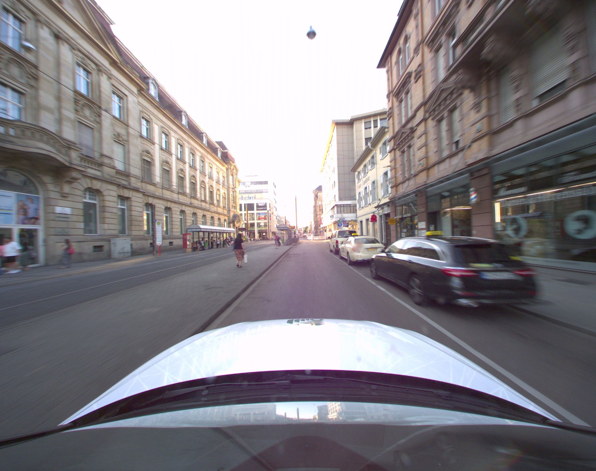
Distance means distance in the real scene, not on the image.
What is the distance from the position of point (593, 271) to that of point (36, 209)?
81.7 feet

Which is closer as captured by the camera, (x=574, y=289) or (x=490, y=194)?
(x=574, y=289)

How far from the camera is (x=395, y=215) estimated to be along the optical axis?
17104 mm

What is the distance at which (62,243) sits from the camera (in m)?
14.4

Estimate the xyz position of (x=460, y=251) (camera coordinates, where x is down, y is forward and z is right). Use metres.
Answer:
(0.32, 4.27, 3.03)

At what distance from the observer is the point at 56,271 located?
11.2 m

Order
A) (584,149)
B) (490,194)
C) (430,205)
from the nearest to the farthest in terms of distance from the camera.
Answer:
(584,149) < (490,194) < (430,205)

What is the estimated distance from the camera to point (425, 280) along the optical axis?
4.54 m

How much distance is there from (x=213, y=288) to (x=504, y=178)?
10.7 metres

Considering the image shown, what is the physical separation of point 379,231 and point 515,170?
46.8ft

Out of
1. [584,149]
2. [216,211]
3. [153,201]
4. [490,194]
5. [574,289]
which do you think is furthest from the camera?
[216,211]

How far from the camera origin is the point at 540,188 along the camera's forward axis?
6639 millimetres

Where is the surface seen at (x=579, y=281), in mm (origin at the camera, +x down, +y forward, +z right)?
(1157, 5578, 6932)

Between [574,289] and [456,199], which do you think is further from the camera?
[456,199]

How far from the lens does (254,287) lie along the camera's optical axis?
6767mm

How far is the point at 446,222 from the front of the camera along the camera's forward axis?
36.3ft

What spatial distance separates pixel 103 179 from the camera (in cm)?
1762

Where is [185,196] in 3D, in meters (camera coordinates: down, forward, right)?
(-5.32, 31.79, -16.63)

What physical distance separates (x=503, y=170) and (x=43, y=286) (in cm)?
1636

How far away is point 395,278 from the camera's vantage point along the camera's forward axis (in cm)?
654

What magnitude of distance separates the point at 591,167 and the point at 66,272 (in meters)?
19.1

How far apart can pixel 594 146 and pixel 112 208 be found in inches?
1047

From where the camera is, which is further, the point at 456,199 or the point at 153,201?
the point at 153,201
